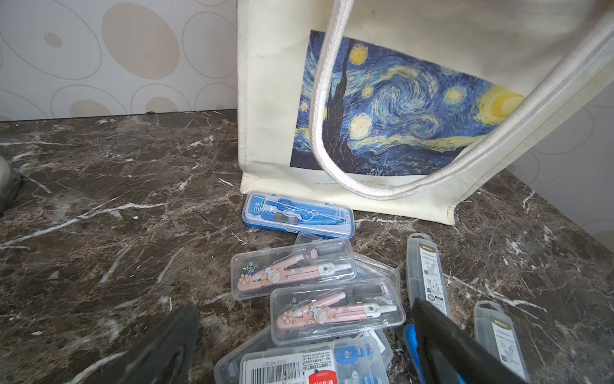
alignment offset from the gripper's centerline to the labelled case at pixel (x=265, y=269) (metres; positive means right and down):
-0.043, 0.089
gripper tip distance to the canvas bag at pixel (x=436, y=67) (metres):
0.232
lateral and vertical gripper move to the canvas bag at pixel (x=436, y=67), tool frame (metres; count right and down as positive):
0.126, -0.095
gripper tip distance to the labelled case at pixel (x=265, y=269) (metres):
0.149
